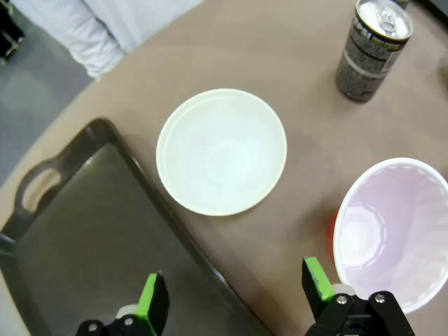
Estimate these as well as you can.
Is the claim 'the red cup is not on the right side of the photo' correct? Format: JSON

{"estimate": "no"}

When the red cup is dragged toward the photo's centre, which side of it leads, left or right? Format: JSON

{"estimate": "left"}

